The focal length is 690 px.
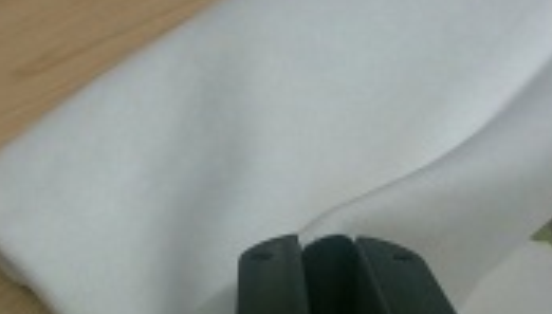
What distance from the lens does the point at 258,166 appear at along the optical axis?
0.16 meters

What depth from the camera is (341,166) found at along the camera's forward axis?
0.17m

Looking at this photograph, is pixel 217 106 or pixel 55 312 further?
pixel 217 106

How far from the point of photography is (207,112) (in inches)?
6.81

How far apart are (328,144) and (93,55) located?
8.8 centimetres

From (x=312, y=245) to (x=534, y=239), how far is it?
7.6 cm

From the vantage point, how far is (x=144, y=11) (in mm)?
234

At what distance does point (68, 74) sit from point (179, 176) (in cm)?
6.7

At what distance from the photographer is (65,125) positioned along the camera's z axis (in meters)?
0.17

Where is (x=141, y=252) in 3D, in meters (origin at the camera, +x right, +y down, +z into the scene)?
(-0.029, 0.020, 0.144)

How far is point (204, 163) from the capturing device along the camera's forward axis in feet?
0.54

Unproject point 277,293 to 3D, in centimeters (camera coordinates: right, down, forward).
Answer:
(0.0, 1.8, 8.7)

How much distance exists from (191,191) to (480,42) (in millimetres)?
92

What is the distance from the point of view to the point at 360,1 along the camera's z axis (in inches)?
7.97

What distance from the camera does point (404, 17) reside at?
7.86 inches

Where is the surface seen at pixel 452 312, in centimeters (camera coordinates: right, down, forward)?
(2.1, 1.9, 8.1)

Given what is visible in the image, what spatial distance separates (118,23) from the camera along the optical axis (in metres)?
0.23

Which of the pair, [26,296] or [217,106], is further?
[217,106]

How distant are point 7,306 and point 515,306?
0.359 feet
